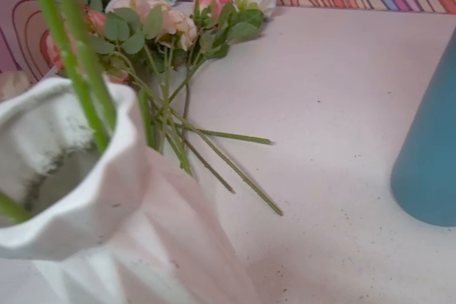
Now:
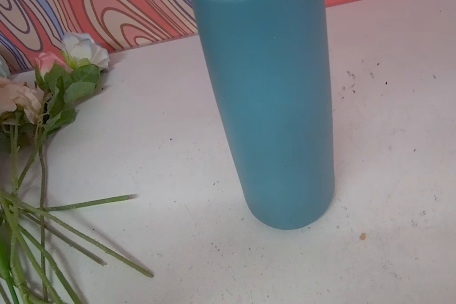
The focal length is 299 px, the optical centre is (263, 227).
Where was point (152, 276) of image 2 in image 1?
[281, 216]
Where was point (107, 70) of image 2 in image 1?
[268, 20]
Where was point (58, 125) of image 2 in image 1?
[213, 56]
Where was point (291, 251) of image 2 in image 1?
[424, 245]
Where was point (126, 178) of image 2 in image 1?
[267, 123]
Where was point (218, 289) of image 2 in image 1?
[340, 253]
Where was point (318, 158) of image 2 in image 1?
out of view
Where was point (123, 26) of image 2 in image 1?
out of view
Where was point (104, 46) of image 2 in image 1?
out of view
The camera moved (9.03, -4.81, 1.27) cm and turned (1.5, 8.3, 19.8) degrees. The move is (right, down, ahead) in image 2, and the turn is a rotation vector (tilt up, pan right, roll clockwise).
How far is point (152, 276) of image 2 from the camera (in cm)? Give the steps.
Same point in image 1: (281, 216)
Lens distortion: small
With the camera's turn undone = (281, 216) rotated by (-1.5, -8.3, -19.8) degrees = (235, 226)
Parallax in x = 235 - 152 = 83 px
Pixels from centre = 235 - 263 = -28 px
Depth = (focal length * move right - pixels from centre * move ahead) / parallax = (299 * 9.03 - (-28) * 1.27) / 83 = (2699.97 - (-35.56)) / 83 = 2735.53 / 83 = 33.0 cm
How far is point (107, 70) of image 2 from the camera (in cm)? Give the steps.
Same point in image 1: (268, 20)
Lens distortion: small, but non-square pixels can throw off triangulation
Depth: about 53.8 cm
